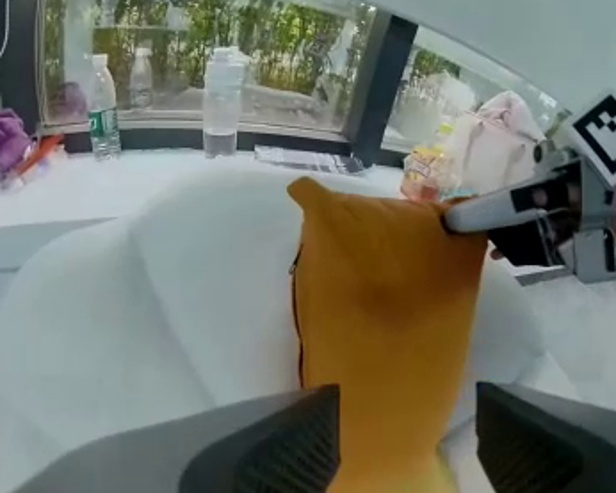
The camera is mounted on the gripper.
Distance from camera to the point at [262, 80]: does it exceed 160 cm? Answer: No
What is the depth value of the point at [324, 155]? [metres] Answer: 0.673
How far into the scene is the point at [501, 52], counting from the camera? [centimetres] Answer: 49.6
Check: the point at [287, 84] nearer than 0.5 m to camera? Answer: No
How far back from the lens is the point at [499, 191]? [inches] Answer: 6.8
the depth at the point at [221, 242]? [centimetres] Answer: 36.3
